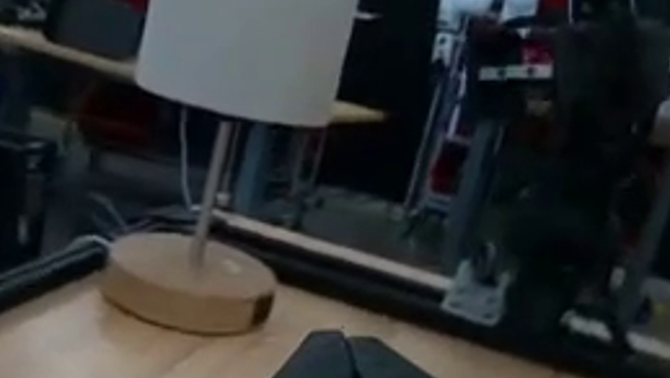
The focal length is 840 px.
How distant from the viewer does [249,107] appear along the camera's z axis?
0.59 m

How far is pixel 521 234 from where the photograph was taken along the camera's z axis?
0.73 m

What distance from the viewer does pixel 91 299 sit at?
0.64 metres

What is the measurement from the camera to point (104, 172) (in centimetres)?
390.7

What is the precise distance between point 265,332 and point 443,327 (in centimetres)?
18.0

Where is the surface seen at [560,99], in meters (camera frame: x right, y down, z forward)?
(0.148, -0.059, 0.573)

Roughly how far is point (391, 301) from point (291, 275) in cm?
9.8

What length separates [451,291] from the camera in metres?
0.81

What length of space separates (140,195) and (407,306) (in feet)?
10.14

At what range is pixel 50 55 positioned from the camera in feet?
9.30

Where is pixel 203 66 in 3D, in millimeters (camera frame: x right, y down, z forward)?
(-94, -86, 589)

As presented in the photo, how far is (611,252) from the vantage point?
0.72 meters

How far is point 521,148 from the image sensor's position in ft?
2.37

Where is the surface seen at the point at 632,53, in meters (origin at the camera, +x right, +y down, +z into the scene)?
(0.181, -0.083, 0.536)

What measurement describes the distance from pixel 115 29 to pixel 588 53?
258.6cm

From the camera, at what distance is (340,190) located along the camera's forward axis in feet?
13.12

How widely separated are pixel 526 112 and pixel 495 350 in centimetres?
24.4
